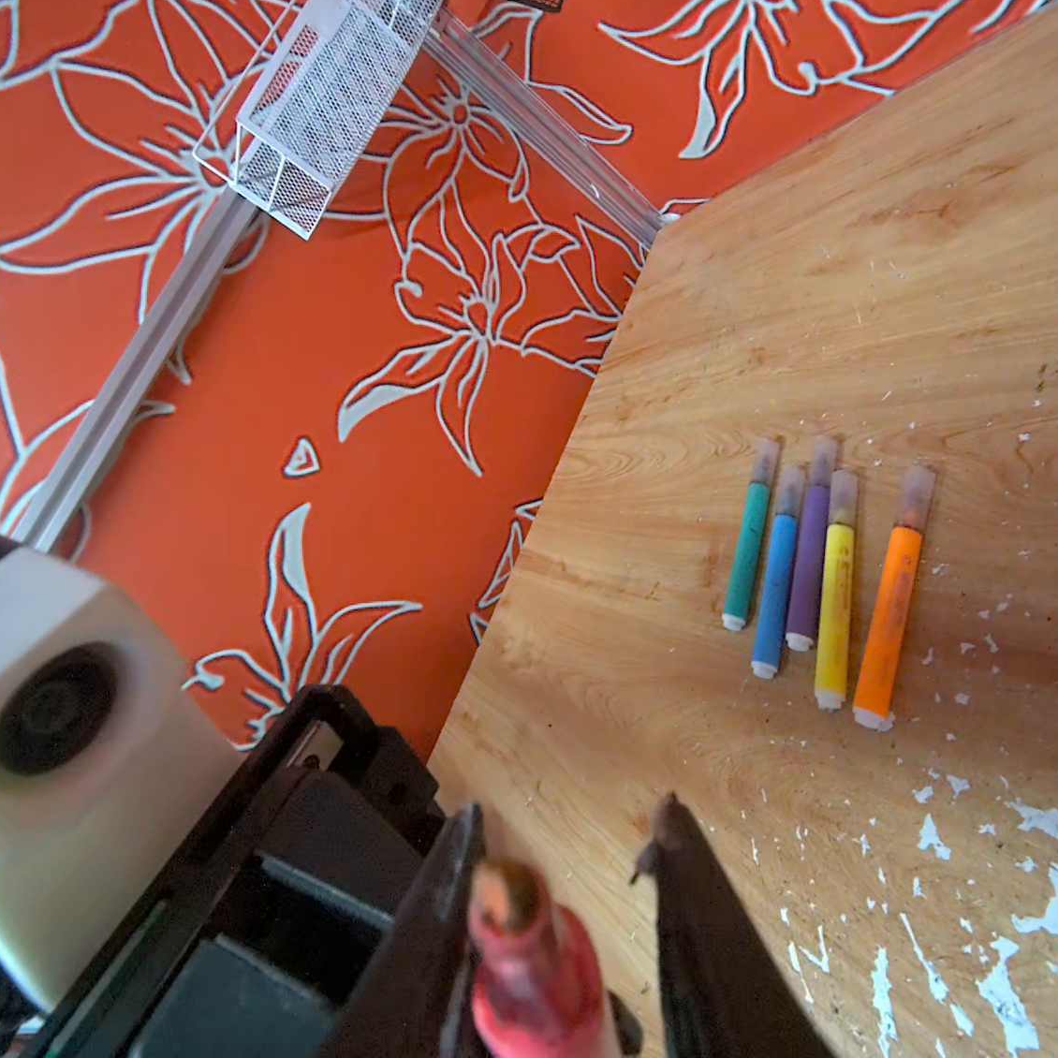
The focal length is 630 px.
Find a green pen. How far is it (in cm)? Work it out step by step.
Position in the image: (736, 610)
Edges: (733, 630), (771, 439)
Span in pixels = √((771 − 733)² + (630 − 439)²) = 195 px
Real span ≈ 13.7 cm
Depth = focal length × real span / span in pixels = 630 × 13.7 / 195 = 44.3 cm
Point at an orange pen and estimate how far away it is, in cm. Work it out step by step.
Position in the image: (874, 693)
Edges: (869, 727), (918, 465)
Span in pixels = √((918 − 869)² + (727 − 465)²) = 267 px
Real span ≈ 13.5 cm
Depth = focal length × real span / span in pixels = 630 × 13.5 / 267 = 31.9 cm
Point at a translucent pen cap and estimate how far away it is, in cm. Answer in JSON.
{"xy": [918, 482], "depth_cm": 34.6}
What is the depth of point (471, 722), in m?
0.651
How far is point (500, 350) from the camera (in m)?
0.787
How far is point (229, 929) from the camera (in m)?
0.125
